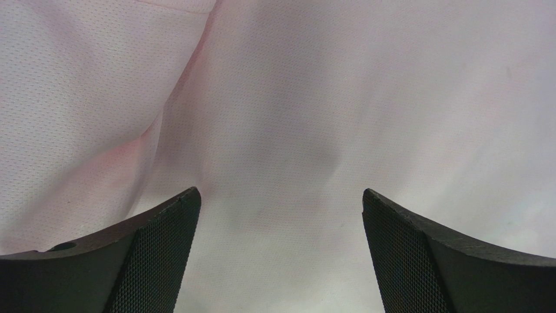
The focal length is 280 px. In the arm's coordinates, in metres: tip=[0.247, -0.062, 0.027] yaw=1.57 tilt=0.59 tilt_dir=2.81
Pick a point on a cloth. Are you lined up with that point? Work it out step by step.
Cloth: pixel (286, 104)
Going straight down, the gripper lands at: (272, 179)
Offset right in the picture ≈ 0.008 m
Offset up in the picture ≈ 0.045 m
Picture right, in the arm's axes = (cos(yaw), sin(yaw)) = (cos(1.57), sin(1.57)) = (0.001, 1.000)
Picture up, in the arm's axes = (-sin(yaw), cos(yaw)) = (-1.000, 0.001)
Move = offset right × picture right + offset up × picture up = 0.008 × (0.001, 1.000) + 0.045 × (-1.000, 0.001) = (-0.045, 0.008) m
New position = tip + move = (0.247, -0.062) + (-0.045, 0.008) = (0.202, -0.054) m
Length of the move = √((-0.045)² + 0.008²) = 0.046 m
Lined up (within 0.02 m)? 0.046 ≥ 0.02, so no
